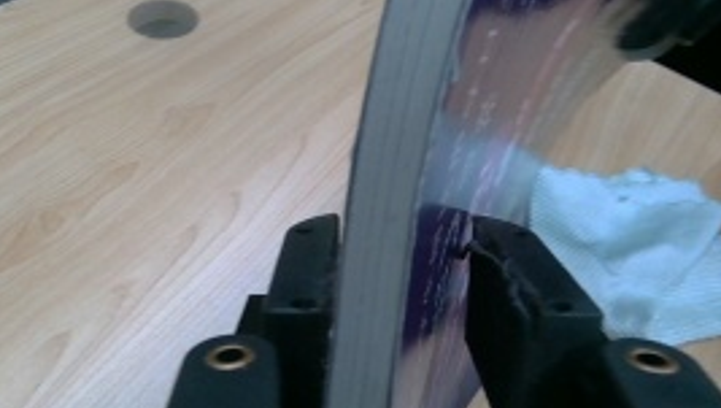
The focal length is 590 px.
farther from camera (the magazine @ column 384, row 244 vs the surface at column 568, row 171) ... the surface at column 568, row 171
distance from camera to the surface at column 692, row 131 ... 44.7 centimeters
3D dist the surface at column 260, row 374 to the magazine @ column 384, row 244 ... 2.1 centimeters
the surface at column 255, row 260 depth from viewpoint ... 30.9 centimeters
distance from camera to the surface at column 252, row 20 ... 44.7 centimeters
